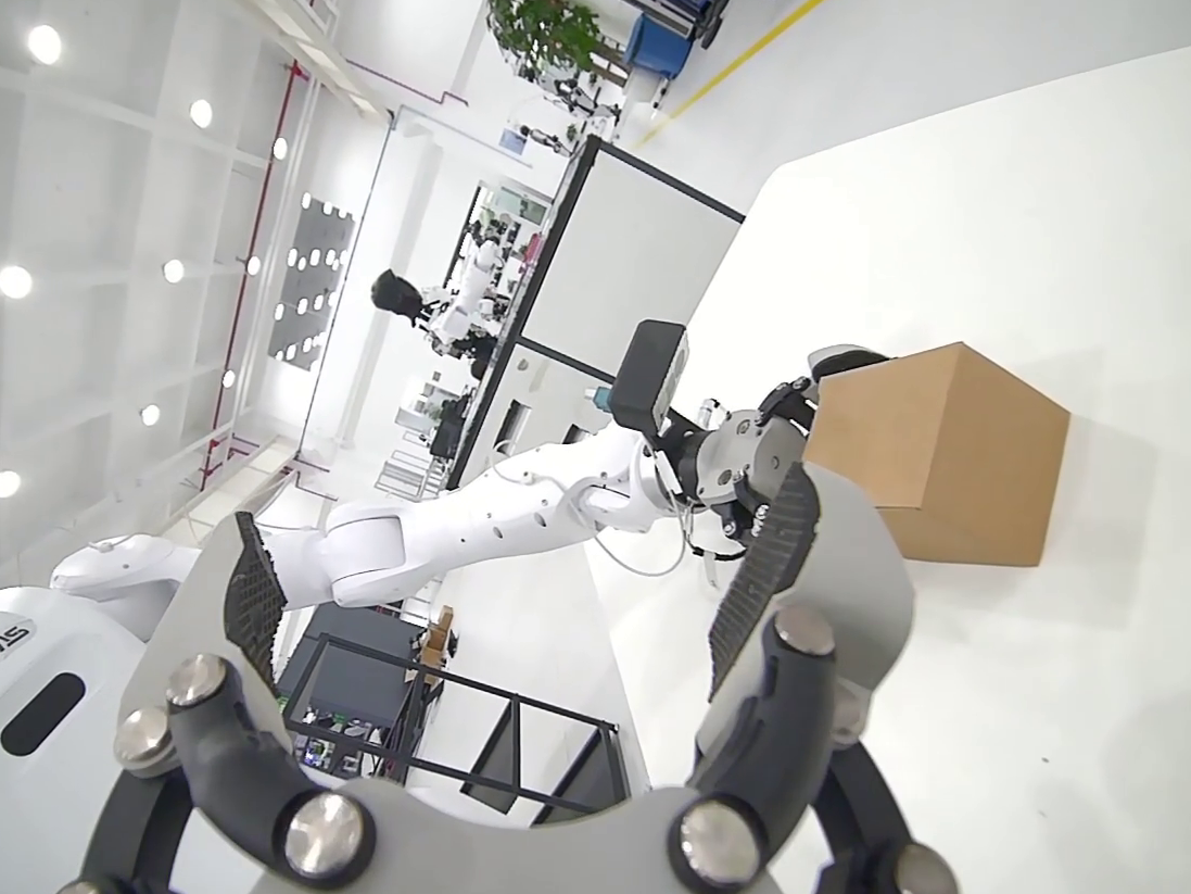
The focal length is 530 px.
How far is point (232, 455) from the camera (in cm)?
640.1
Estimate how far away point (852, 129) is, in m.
1.638
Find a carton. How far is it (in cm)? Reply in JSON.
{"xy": [957, 452], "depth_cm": 21.4}
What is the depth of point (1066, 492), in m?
0.226
